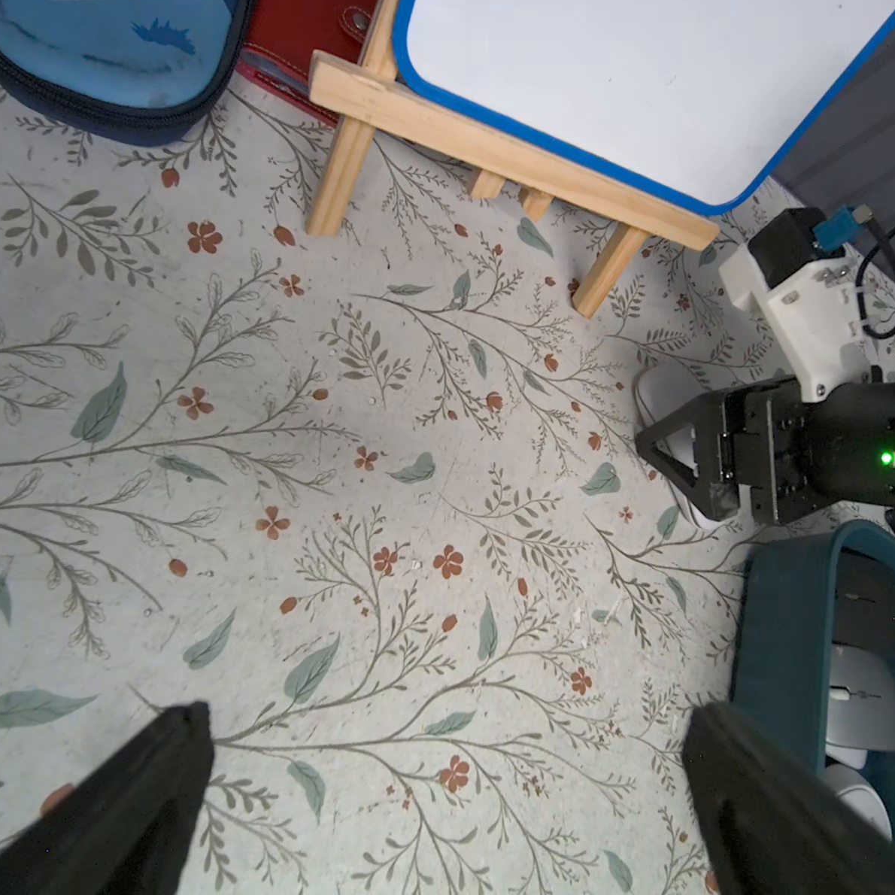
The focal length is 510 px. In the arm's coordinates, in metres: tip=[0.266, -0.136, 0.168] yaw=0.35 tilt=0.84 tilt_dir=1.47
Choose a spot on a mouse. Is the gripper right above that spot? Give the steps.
Mouse: at (865, 702)
Going straight down, the gripper lands at: (291, 649)
Offset right in the image ≈ 0.337 m
Offset up in the image ≈ -0.038 m
Image right, in the arm's axes = (cos(yaw), sin(yaw)) = (cos(0.35), sin(0.35)) = (0.939, 0.343)
Image up, in the arm's axes = (-sin(yaw), cos(yaw)) = (-0.343, 0.939)
Move = offset right · image right + offset up · image up = 0.337 · (0.939, 0.343) + (-0.038) · (-0.343, 0.939) = (0.329, 0.080) m
Target = tip + move = (0.266, -0.136) + (0.329, 0.080) = (0.595, -0.056) m
Distance to move = √(0.329² + 0.080²) = 0.339 m
Lined up (within 0.02 m)? 0.339 ≥ 0.02, so no
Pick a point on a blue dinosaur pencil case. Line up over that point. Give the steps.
Blue dinosaur pencil case: at (118, 62)
Going straight down, the gripper lands at: (291, 649)
Offset right in the image ≈ -0.095 m
Offset up in the image ≈ 0.226 m
Image right, in the arm's axes = (cos(yaw), sin(yaw)) = (cos(0.35), sin(0.35)) = (0.939, 0.343)
Image up, in the arm's axes = (-sin(yaw), cos(yaw)) = (-0.343, 0.939)
Move = offset right · image right + offset up · image up = -0.095 · (0.939, 0.343) + 0.226 · (-0.343, 0.939) = (-0.167, 0.180) m
Target = tip + move = (0.266, -0.136) + (-0.167, 0.180) = (0.099, 0.044) m
Distance to move = √((-0.167)² + 0.180²) = 0.246 m
Lined up before the move (within 0.02 m)? 0.246 ≥ 0.02, so no
